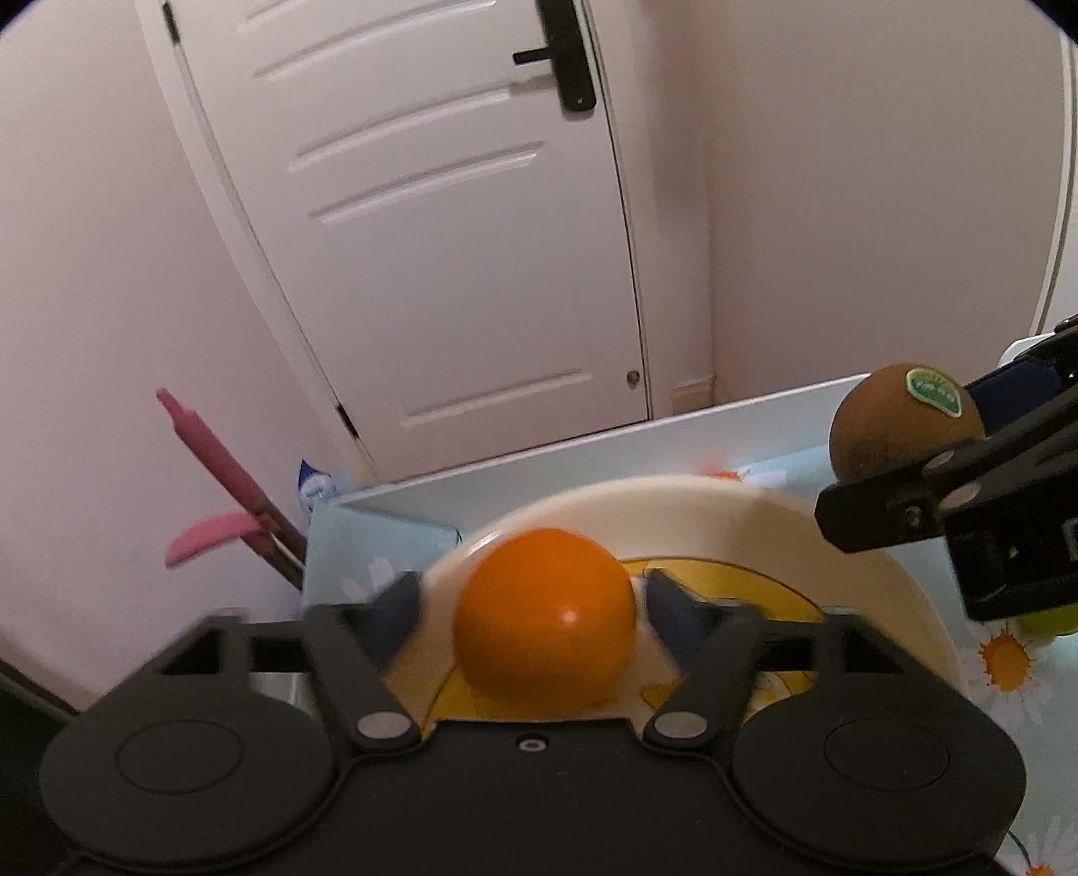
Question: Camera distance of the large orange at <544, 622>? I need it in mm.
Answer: Approx. 133 millimetres

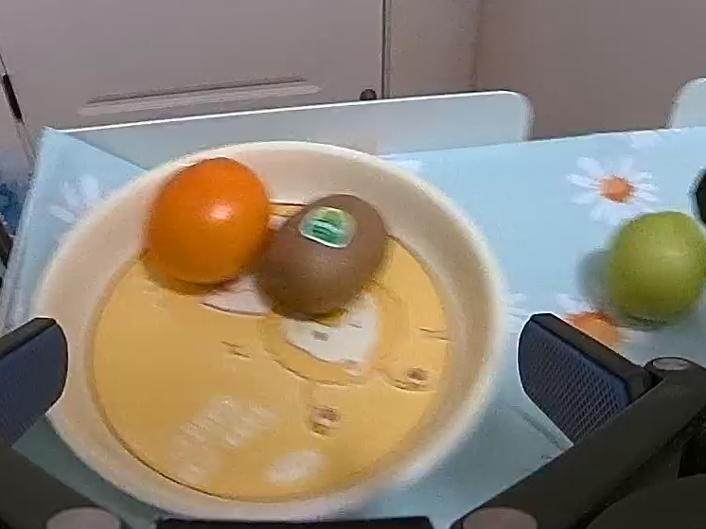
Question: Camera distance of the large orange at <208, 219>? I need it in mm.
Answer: Approx. 305 millimetres

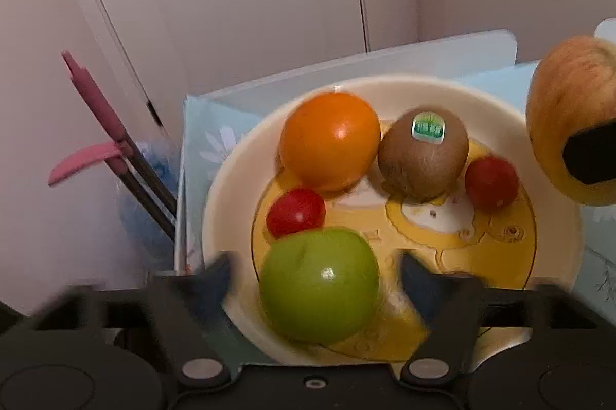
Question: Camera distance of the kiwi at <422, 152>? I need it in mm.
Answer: Approx. 198 millimetres

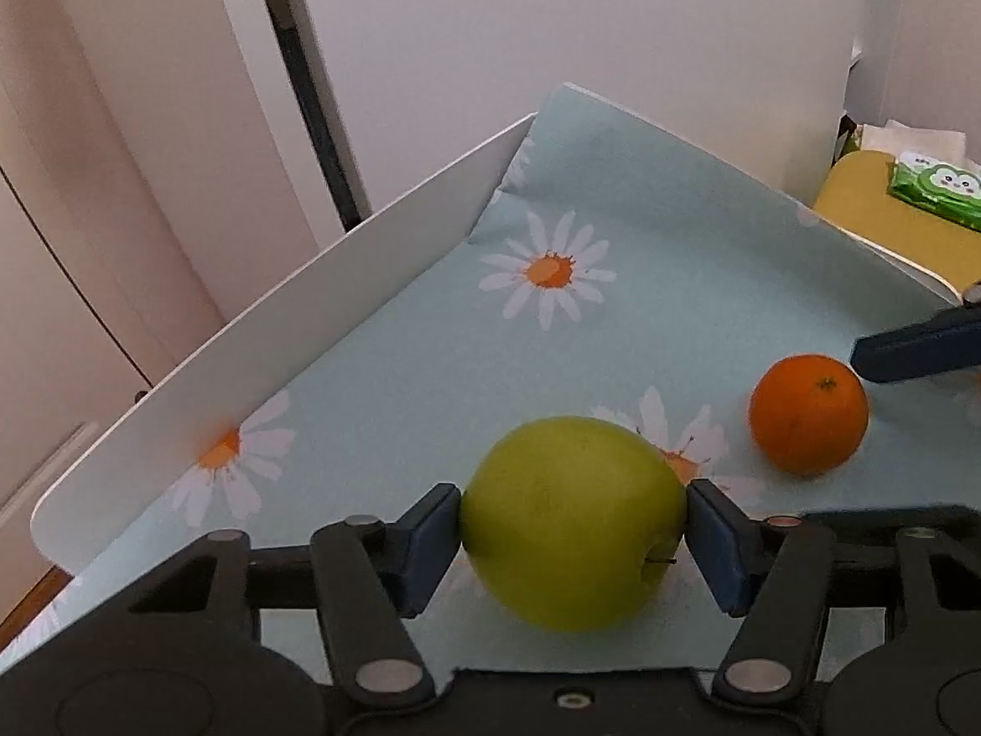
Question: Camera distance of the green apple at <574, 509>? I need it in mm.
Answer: Approx. 127 millimetres

